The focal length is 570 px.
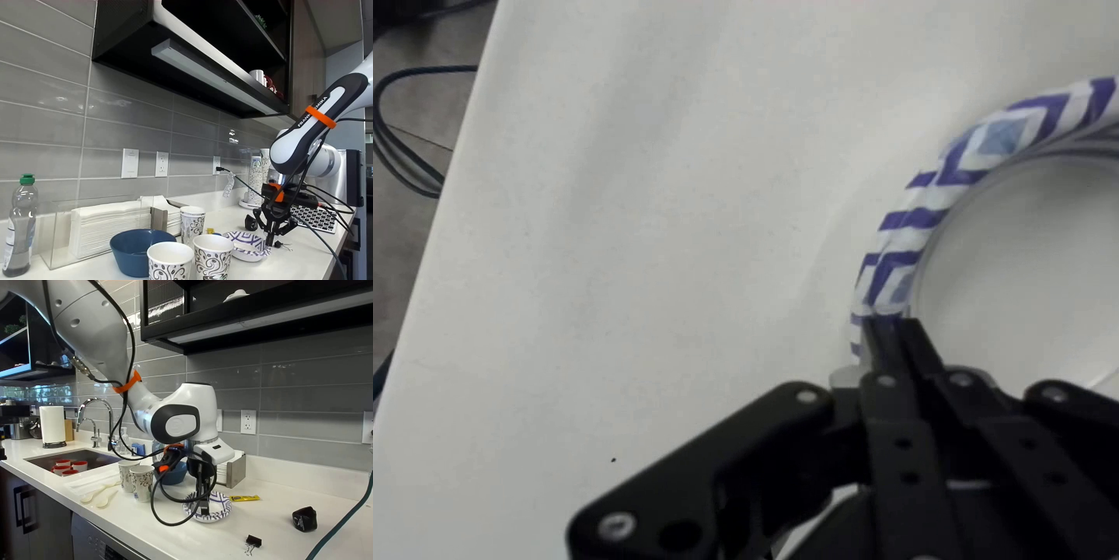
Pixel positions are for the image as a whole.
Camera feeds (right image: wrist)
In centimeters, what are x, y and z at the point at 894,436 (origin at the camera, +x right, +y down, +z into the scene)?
(2.6, 2.7, 9.8)

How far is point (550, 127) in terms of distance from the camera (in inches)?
7.13

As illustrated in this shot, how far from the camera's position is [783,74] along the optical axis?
181 millimetres

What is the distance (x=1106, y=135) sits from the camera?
17.1 centimetres

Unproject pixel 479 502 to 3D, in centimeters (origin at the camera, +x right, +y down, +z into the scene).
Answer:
(-10.2, 8.6, 22.8)

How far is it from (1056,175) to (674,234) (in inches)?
5.35

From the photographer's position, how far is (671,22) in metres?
0.173

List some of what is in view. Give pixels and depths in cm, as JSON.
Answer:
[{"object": "white kitchen counter", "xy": [641, 273], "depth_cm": 20.0}]

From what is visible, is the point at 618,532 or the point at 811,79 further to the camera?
the point at 811,79

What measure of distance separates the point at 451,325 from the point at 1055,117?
0.201 m

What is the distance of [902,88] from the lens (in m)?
0.186

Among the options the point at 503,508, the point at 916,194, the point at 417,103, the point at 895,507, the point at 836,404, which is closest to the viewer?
the point at 895,507

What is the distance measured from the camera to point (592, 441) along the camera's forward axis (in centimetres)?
22.3

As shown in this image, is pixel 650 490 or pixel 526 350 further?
pixel 526 350

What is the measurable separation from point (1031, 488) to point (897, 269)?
0.090 m

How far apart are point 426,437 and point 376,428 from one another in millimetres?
16

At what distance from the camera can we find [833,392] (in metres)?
0.131

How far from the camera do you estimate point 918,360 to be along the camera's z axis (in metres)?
0.136
